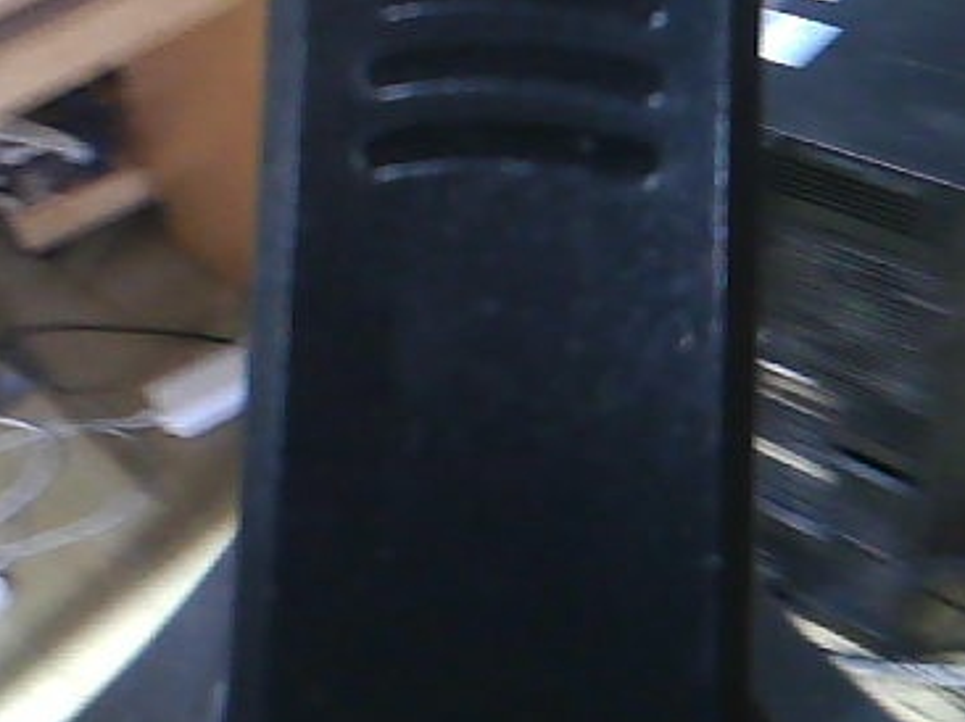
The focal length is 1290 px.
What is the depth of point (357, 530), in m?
0.083
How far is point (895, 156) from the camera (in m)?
0.935
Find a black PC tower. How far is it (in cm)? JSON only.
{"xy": [950, 227], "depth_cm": 92.7}
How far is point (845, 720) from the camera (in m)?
0.085
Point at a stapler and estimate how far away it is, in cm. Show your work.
Location: (502, 441)
Opposite edges: (250, 396), (746, 401)
Size in pixels = √((746 − 250)² + (401 − 396)²) = 496 px
Physical size ≈ 3.3 cm
Distance from the camera = focal length × physical size ÷ size in pixels = 1290 × 3.3 ÷ 496 = 8.6 cm
